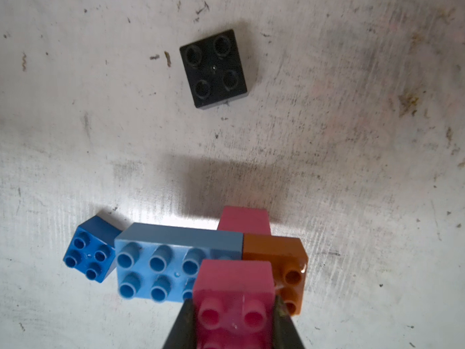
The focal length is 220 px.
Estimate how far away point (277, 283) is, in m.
0.110
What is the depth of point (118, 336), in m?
0.196
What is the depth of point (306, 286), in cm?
17.8
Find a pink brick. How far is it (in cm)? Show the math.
Position in the image: (234, 290)
Edge pixels: (195, 311), (271, 313)
Apparent size = √((271 - 195)² + (313 - 311)²) = 76 px
Actual size ≈ 2.9 cm
Distance from the camera = focal length × actual size / apparent size = 220 × 2.9 / 76 = 8.4 cm
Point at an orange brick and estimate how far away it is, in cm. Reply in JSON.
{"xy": [280, 251], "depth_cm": 11.2}
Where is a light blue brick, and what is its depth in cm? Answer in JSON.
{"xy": [162, 253], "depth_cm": 10.7}
